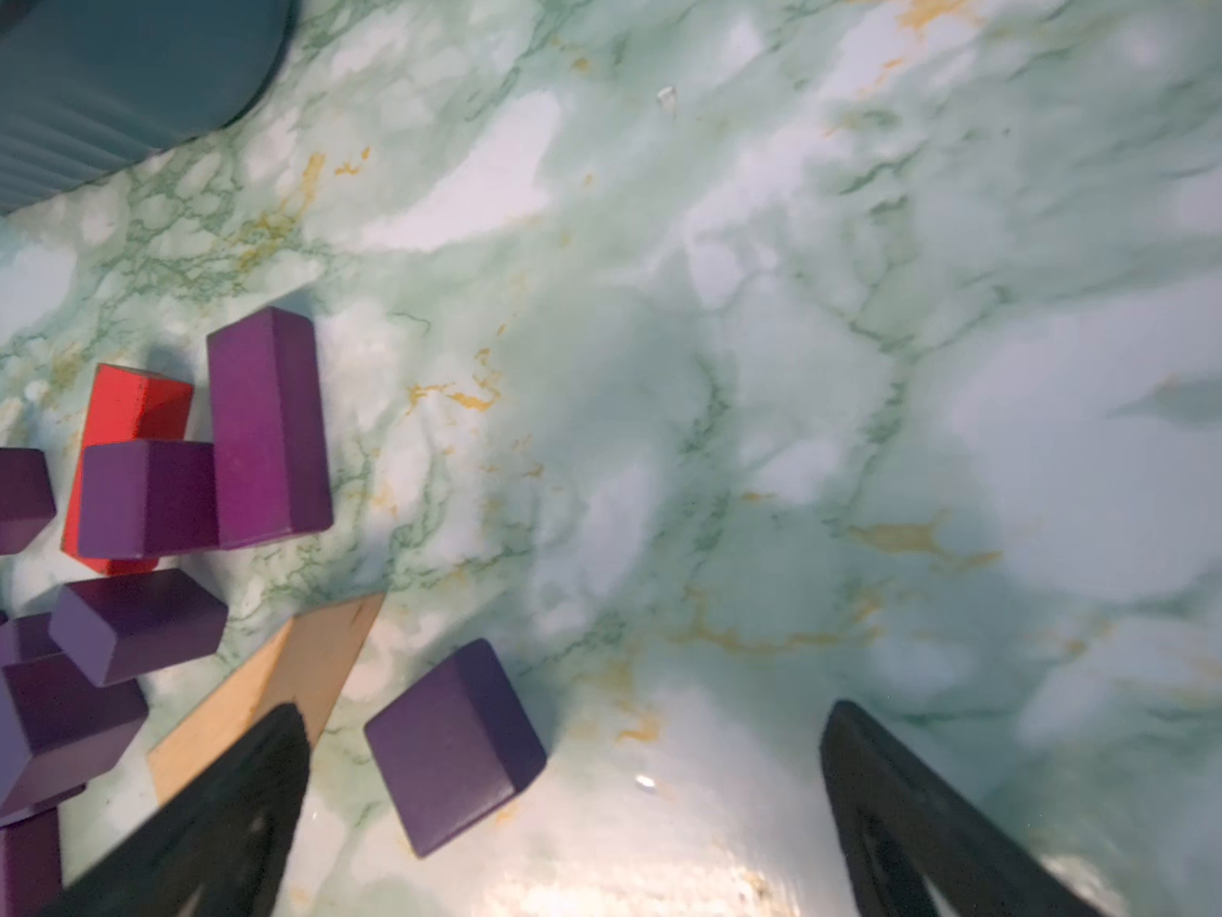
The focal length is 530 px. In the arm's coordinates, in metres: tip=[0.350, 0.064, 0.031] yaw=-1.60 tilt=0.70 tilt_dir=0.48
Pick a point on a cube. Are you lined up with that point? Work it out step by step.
Cube: pixel (456, 744)
Going straight down, the gripper lands at: (594, 691)
Error right in the image ≈ -0.026 m
Error up in the image ≈ -0.009 m
Image right, in the arm's axes = (cos(yaw), sin(yaw)) = (cos(-1.60), sin(-1.60)) = (-0.029, -1.000)
Image up, in the arm's axes = (-sin(yaw), cos(yaw)) = (1.000, -0.029)
Move = error right * image right + error up * image up = -0.026 * (-0.029, -1.000) + (-0.009) * (1.000, -0.029) = (-0.008, 0.026) m
New position = tip + move = (0.350, 0.064) + (-0.008, 0.026) = (0.342, 0.090) m
Length of the move = sqrt((-0.008)^2 + 0.026^2) = 0.027 m
Lined up (within 0.02 m)? 0.027 >= 0.02, so no
